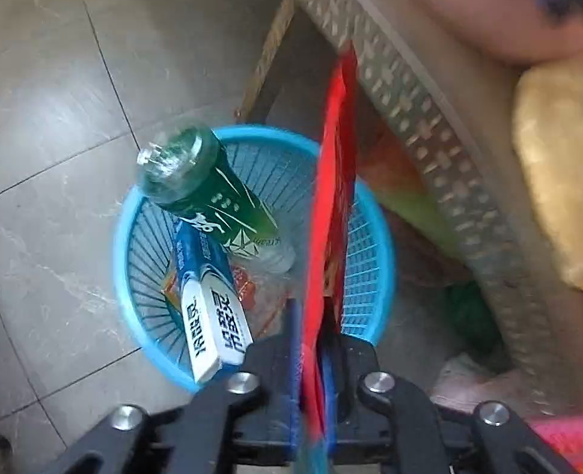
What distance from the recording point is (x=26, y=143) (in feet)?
1.516

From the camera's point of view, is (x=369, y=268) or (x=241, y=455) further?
(x=369, y=268)

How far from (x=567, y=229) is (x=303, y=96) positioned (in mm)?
516

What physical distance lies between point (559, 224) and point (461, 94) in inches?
4.44

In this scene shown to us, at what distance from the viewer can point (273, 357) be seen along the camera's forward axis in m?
0.095

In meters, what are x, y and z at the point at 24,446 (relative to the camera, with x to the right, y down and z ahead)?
(-0.367, 0.291, 0.349)

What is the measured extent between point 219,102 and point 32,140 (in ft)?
1.059

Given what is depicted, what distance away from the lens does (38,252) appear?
43.4 cm

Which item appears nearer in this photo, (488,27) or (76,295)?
(488,27)

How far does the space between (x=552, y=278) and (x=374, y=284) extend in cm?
17.7

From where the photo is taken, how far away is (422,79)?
0.736 ft

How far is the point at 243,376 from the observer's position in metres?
0.084

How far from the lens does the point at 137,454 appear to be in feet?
0.199

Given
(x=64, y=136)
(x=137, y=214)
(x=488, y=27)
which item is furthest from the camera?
(x=64, y=136)

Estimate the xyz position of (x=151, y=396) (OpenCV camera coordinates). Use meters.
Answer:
(-0.184, 0.211, 0.433)

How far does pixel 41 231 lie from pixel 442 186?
1.660 feet

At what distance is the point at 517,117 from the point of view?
219 millimetres

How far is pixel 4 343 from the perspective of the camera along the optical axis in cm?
38.2

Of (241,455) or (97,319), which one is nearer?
(241,455)

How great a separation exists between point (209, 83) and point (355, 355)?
604 millimetres

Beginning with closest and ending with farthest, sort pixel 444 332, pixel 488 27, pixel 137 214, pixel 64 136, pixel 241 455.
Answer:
pixel 241 455
pixel 488 27
pixel 137 214
pixel 64 136
pixel 444 332

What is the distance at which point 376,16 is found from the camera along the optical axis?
0.733 feet

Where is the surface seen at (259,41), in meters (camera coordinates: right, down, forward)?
(-0.065, -0.383, 0.654)
